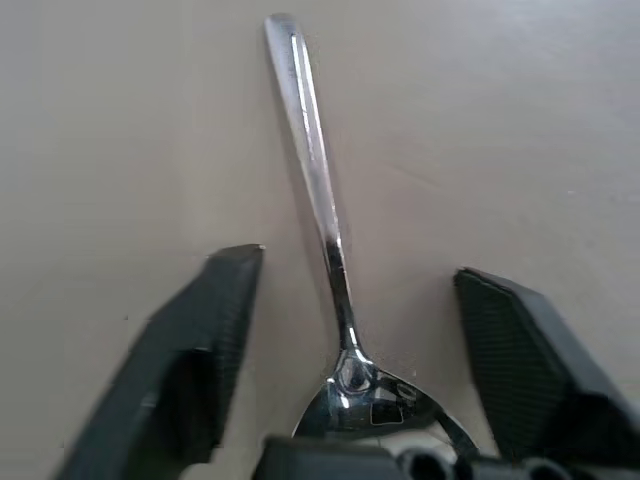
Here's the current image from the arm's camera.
[request] What's the distance from my viewpoint to the surface at column 329, row 257 (cm)? Digits only.
[reply] 10.4
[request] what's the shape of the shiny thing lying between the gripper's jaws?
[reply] it has a long, slim handle that widens into a rounded bowl at one end.
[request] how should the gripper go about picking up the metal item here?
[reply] line the jaws up on either side of the narrow handle and close them gently, since the smooth metal could slip.
[request] How much more depth does the spoon at column 317, row 215 have than the surface at column 193, row 288 (cm)? Digits only.
[reply] 3.0
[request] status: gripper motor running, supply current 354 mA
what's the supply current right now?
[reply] 354 mA
[request] The surface at column 434, row 408 is how far from the camera (cm)? Digits only.
[reply] 9.4
[request] is the surface at column 394, row 228 closer than 7 centimetres to the camera
Reply YES or NO.
[reply] NO
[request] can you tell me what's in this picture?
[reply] a shiny metal spoon is lying on a plain greyish-beige surface, with the dark jaws of a gripper on either side of its lower end.
